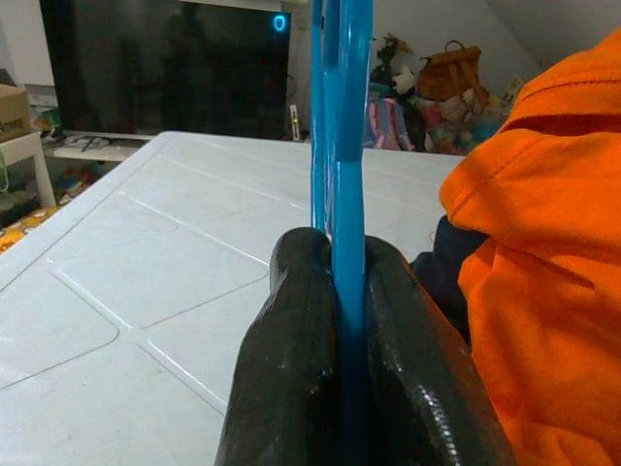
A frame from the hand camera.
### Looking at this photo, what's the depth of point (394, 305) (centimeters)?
Somewhere near 6.8 centimeters.

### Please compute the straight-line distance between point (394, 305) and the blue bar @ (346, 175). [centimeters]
Approximately 2.8 centimeters.

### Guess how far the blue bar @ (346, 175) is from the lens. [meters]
The depth is 0.081 meters.

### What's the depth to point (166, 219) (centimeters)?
Close to 38.4 centimeters.

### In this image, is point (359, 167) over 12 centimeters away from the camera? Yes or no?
No.

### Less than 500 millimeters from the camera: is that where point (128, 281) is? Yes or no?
Yes.

